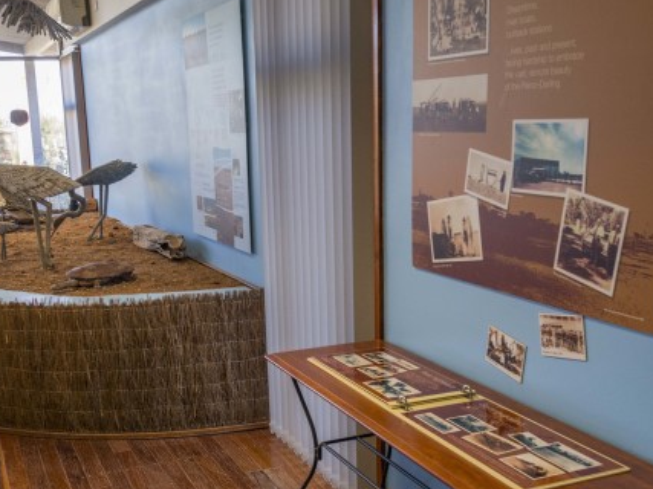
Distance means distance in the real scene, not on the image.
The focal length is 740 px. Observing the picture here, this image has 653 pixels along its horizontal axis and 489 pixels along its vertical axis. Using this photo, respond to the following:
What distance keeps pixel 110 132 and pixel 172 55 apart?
1.99m

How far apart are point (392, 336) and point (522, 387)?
724 millimetres

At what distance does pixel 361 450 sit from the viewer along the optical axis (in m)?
2.93

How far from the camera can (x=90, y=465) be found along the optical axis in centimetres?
335

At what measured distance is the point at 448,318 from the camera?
8.00ft

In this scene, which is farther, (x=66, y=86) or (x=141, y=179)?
(x=66, y=86)

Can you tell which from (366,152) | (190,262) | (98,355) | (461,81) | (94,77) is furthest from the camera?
(94,77)

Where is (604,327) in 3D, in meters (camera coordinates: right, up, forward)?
(0.67, -0.20, 1.86)

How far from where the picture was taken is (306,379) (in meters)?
2.27

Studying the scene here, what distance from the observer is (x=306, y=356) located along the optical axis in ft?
8.31

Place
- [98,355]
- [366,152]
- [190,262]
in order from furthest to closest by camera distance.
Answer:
[190,262] → [98,355] → [366,152]

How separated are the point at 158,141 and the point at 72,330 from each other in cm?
202

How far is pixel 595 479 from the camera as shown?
1.64m

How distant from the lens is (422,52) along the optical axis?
95.0 inches

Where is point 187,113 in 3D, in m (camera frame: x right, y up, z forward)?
(-0.86, 0.81, 4.55)

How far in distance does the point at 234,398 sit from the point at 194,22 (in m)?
2.15

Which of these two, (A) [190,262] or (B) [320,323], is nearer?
(B) [320,323]

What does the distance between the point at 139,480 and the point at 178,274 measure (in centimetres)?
136

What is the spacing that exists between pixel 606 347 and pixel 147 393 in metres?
2.40

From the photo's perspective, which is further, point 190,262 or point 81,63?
point 81,63

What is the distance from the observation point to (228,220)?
4098 millimetres

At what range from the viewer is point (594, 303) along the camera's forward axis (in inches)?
73.1

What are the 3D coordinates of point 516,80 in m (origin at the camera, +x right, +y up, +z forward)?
(0.50, 0.44, 2.03)
